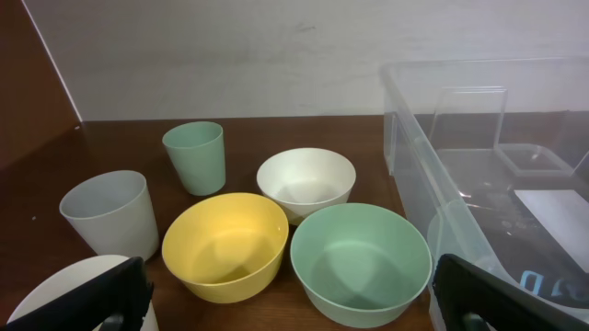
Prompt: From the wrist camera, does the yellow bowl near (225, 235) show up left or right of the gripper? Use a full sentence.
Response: To line up with the yellow bowl near (225, 235), the gripper must shift left.

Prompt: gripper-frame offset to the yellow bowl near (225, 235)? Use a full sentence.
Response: Measured from the fingertips in the tool frame, the yellow bowl near (225, 235) lies 73mm left, 132mm down and 179mm forward.

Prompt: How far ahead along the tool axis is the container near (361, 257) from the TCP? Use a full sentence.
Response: Projected onto the approach axis, the distance from the fingertips to the container near (361, 257) comes to 163mm.

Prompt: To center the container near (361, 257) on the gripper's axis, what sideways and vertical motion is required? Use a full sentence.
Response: The sideways and vertical offset from the gripper's axis to the container near (361, 257) is 67mm right and 147mm down.

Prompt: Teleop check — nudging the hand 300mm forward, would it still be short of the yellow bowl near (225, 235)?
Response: No

